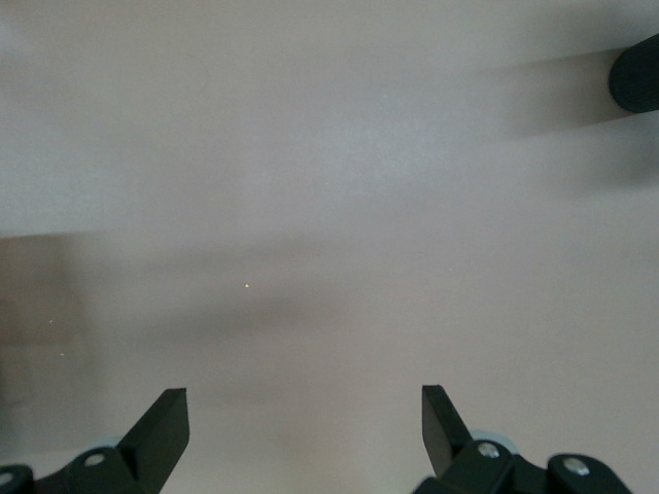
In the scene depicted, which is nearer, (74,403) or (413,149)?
(413,149)

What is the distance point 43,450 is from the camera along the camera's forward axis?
0.65 meters

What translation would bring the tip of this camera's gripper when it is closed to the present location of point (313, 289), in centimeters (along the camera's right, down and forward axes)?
(-1.8, 0.3, 44.5)

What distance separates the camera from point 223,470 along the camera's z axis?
0.65 meters

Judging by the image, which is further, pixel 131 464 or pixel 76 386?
pixel 76 386

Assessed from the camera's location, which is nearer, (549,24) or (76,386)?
(549,24)

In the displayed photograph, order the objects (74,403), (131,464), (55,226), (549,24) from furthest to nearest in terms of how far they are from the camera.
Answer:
1. (74,403)
2. (55,226)
3. (549,24)
4. (131,464)

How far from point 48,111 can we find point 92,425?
1.610 ft

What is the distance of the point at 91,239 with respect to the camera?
0.60 metres

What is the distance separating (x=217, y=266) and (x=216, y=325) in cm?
9.4

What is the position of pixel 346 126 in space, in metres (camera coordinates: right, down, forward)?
(0.021, -0.177, 0.576)

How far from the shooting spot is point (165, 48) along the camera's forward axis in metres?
0.56

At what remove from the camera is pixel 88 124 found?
22.57 inches

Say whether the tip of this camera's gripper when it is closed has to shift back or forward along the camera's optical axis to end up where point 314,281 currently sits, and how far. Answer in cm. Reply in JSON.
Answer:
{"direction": "forward", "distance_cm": 44.4}

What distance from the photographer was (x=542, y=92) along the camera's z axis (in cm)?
56.9

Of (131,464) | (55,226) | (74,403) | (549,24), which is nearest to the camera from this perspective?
(131,464)

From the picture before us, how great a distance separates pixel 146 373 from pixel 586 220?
0.72 metres

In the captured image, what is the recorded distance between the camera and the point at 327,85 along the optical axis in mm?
567

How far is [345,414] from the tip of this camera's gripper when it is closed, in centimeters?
51.9

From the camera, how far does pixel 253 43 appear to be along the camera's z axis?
0.56 m

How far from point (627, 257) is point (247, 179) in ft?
1.93

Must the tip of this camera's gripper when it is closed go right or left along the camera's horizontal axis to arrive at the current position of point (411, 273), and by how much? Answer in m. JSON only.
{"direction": "right", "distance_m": 0.131}

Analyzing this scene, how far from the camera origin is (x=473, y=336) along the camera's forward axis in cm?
62.0

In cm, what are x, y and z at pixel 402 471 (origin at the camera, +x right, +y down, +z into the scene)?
(11.6, 37.0, 65.4)

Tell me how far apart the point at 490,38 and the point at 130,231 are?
1.950ft

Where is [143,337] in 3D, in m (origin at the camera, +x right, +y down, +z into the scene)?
(-0.295, 0.138, 0.619)

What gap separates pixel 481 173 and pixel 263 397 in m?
0.48
